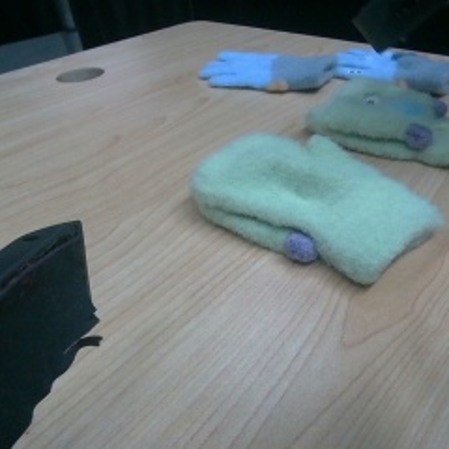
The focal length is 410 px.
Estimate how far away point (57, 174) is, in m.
0.262
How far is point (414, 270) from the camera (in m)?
0.180
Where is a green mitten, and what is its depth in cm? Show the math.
Location: (296, 197)
Endpoints: (215, 153), (406, 248)
Size in pixels = sqrt((406 - 215)**2 + (248 - 153)**2) = 213 px
Actual size ~ 10.4 cm
Distance from the camera = focal length * actual size / size in pixels = 410 * 10.4 / 213 = 20.0 cm
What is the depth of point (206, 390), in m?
0.139
